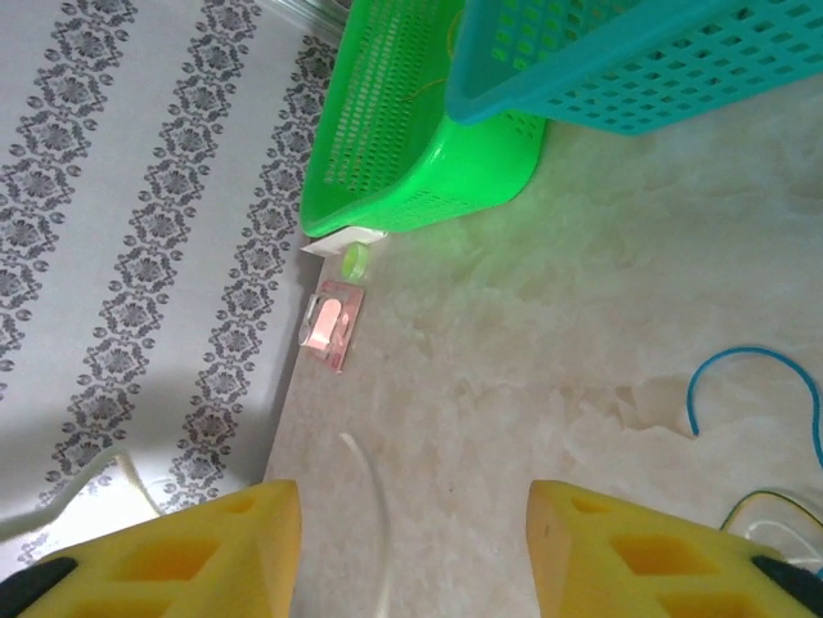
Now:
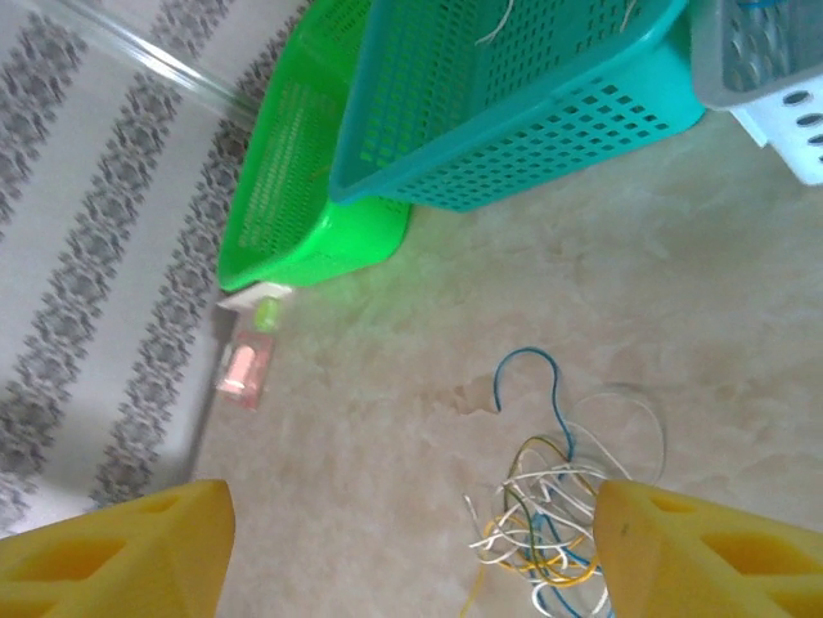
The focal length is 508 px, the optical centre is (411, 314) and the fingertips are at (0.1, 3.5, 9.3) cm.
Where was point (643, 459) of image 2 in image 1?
out of view
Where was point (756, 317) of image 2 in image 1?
out of view
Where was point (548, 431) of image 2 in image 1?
[795, 487]
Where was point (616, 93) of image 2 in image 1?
out of view
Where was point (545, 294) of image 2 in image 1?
[789, 262]
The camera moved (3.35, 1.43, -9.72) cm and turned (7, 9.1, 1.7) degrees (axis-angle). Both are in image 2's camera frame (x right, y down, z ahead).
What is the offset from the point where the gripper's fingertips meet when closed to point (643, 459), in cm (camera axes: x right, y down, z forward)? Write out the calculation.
Match in image 1: out of view, so can't triangulate
Depth ~ 24.5 cm
Right of the camera = (x - centre x) * depth / focal length = (643 - 411) * 24.5 / 508 = 11.2 cm
Down from the camera = (y - centre y) * depth / focal length = (459 - 314) * 24.5 / 508 = 7.0 cm
Offset = (right, down, depth) - fingertips = (11.2, 7.0, 24.5) - (0.1, 3.5, 9.3) = (11.1, 3.5, 15.2) cm
Between the fingers? no
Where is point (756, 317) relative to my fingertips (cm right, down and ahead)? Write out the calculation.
Match in image 1: out of view, so can't triangulate
Depth ~ 22.7 cm
Right of the camera ~ 15.6 cm
Down from the camera ~ 0.1 cm
Offset = (right, down, depth) - fingertips = (15.6, 0.1, 22.7) - (0.1, 3.5, 9.3) = (15.5, -3.4, 13.4) cm
Between the fingers? no
